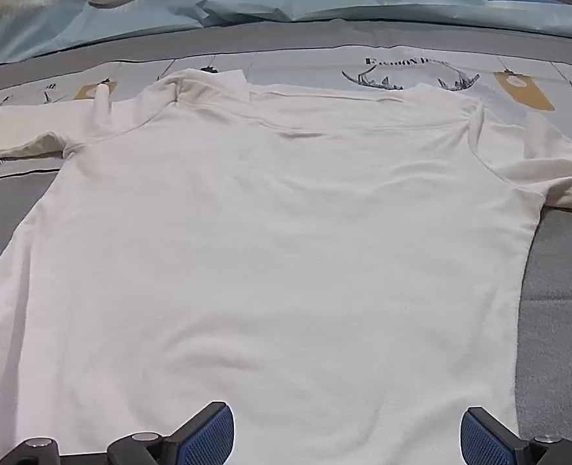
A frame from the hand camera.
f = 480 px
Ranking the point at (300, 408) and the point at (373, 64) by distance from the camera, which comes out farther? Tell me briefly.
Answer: Looks like the point at (373, 64).
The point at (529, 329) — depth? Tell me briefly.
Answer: 29.8 centimeters or so.
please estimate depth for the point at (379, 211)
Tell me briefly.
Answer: It's about 40.2 centimeters away.
